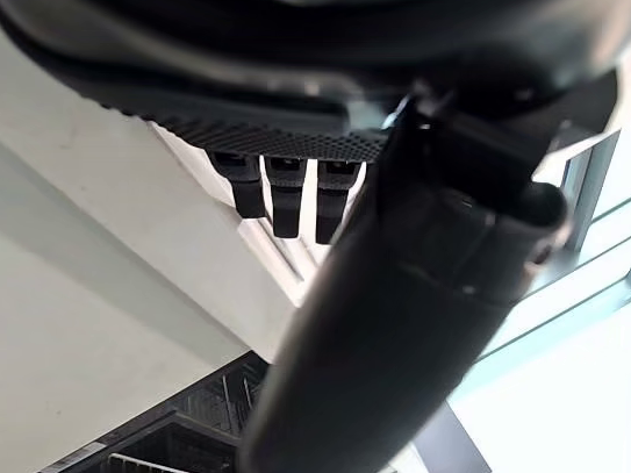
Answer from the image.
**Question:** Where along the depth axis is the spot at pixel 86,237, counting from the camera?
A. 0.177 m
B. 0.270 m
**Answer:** A. 0.177 m

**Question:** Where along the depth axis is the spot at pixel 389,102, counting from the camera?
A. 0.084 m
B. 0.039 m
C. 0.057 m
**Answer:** C. 0.057 m

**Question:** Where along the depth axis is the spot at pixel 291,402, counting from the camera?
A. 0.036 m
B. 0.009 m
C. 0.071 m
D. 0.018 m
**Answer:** C. 0.071 m

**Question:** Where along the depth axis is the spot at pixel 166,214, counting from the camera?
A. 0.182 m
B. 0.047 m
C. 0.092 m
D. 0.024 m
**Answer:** A. 0.182 m

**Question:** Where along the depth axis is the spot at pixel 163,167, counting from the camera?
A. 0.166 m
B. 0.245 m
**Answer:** A. 0.166 m

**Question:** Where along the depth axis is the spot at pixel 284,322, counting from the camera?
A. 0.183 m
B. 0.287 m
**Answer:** B. 0.287 m

